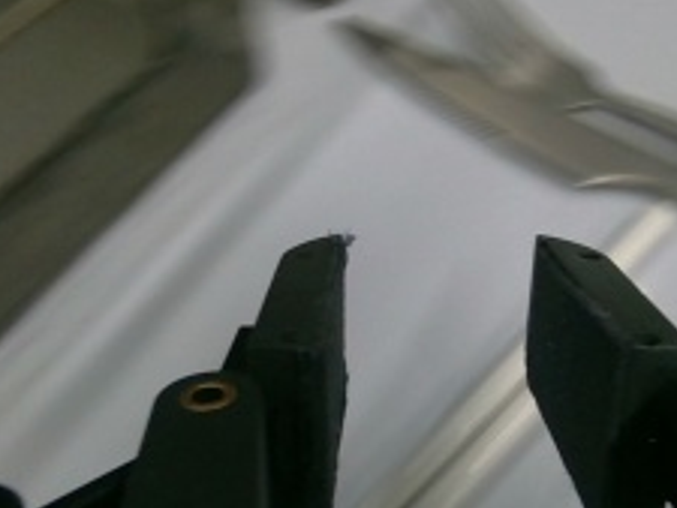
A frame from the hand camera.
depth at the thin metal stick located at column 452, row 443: 14.2 centimeters
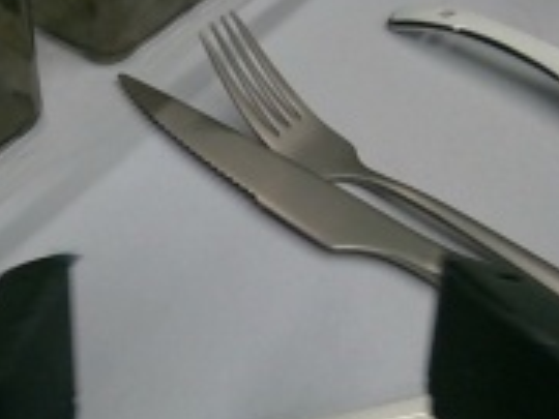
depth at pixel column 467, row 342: 8.6 centimeters
